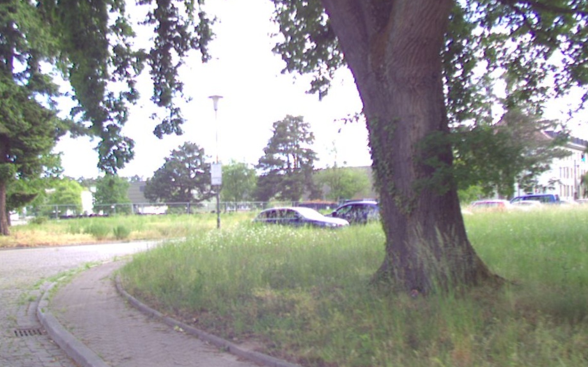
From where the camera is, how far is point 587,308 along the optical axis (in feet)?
23.8

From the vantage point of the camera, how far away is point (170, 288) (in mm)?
9786

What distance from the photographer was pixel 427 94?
26.3 ft

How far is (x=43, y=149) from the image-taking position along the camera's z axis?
27.9 metres

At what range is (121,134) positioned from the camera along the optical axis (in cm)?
1317

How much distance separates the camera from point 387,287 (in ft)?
27.7

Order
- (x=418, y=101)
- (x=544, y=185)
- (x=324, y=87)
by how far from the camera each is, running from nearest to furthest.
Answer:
1. (x=418, y=101)
2. (x=544, y=185)
3. (x=324, y=87)

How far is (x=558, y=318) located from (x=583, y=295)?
18.9 inches

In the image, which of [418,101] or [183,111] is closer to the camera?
[418,101]

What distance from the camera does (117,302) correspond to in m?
10.1

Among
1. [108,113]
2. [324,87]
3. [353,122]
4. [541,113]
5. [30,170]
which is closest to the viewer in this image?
[353,122]

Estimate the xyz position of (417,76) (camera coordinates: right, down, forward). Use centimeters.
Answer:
(145, -124, 789)

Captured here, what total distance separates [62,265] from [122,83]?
25.8 ft

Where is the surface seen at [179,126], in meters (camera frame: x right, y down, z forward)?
(-2.31, -1.12, 12.70)

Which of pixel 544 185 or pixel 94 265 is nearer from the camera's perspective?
pixel 544 185

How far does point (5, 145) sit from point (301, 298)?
79.8 feet

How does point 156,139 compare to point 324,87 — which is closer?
point 156,139

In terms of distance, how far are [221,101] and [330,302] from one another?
1610 cm

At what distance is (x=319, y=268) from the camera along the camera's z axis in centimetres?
1158

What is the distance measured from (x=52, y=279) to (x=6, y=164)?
15.3 meters

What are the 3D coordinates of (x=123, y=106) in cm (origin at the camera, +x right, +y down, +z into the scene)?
(-368, -161, 1343)

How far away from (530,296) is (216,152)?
1619cm

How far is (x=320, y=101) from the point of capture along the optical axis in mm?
14067
